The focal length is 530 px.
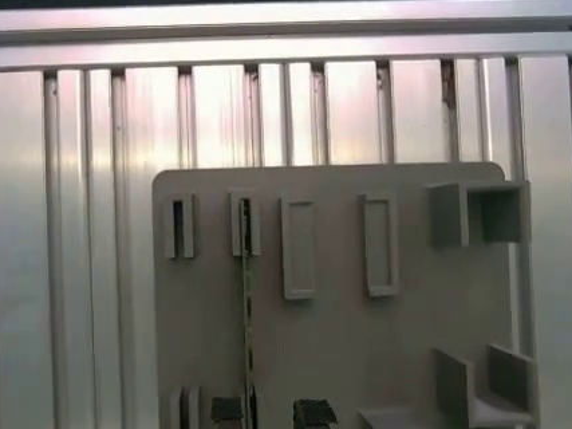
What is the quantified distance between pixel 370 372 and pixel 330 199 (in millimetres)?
102

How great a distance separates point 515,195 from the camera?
28.9cm

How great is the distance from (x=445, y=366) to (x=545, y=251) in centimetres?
9.7

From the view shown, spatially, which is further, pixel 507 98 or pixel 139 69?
pixel 507 98

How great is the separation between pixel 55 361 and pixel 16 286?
0.162 ft

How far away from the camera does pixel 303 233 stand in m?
0.300

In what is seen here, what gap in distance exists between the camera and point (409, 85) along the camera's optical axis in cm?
32.7

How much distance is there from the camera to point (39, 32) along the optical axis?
299mm

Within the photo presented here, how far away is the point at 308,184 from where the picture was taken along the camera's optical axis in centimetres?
30.9

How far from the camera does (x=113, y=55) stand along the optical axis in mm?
305

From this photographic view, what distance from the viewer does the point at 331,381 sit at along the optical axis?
0.308 metres

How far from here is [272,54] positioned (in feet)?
1.039

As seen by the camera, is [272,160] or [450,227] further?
[272,160]

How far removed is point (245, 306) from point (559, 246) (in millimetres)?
193

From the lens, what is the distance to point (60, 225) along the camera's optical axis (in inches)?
11.83

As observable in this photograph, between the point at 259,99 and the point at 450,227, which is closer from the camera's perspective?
the point at 450,227

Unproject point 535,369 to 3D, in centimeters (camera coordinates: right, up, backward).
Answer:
(12.7, -8.0, -28.6)

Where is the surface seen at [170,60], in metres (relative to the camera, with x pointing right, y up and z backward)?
(-0.068, 0.091, -0.309)

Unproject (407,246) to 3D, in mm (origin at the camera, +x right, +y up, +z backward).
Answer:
(70, -18, -315)

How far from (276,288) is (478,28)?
0.661 feet

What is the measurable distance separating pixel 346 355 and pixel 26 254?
0.195 m
